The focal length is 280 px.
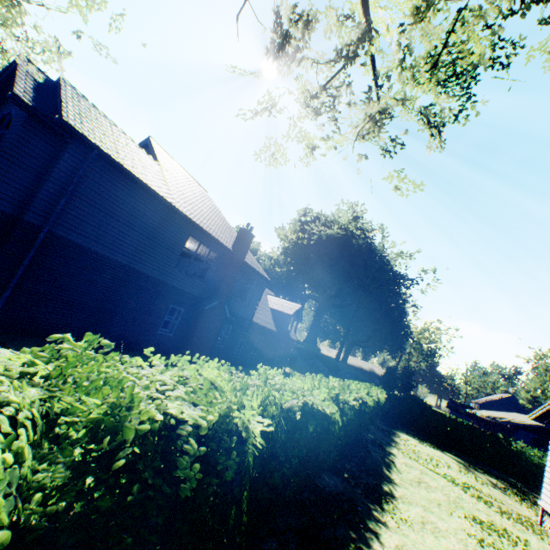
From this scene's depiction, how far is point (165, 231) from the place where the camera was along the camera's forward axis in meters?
13.3

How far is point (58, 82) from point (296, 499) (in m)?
16.2

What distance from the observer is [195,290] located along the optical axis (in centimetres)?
1589

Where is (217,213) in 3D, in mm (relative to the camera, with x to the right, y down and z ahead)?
(-4205, -4521, 20234)

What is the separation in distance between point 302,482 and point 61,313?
10.2 m

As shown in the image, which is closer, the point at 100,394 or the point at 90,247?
the point at 100,394

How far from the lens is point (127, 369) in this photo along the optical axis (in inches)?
133

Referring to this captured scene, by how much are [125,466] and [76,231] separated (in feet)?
34.1

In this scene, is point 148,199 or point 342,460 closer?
point 342,460

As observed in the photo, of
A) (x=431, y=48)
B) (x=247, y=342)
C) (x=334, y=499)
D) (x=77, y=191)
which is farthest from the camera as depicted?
(x=247, y=342)

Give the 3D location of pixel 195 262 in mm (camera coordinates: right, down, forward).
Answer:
(-7561, -1185, 26156)

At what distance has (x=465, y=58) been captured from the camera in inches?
212

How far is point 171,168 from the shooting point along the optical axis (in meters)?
16.7

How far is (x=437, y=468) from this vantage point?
15086 mm

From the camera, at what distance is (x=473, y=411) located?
131 ft

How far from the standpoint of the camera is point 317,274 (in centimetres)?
5694

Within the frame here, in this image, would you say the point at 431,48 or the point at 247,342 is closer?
the point at 431,48

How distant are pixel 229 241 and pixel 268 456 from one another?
14705 mm

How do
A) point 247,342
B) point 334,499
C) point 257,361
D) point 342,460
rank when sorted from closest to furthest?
1. point 334,499
2. point 342,460
3. point 247,342
4. point 257,361

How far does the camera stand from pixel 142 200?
39.4 ft

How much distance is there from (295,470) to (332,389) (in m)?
2.65

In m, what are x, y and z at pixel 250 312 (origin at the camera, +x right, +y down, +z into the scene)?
(-1.90, 2.89, 21.28)

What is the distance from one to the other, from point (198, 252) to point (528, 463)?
1179 inches
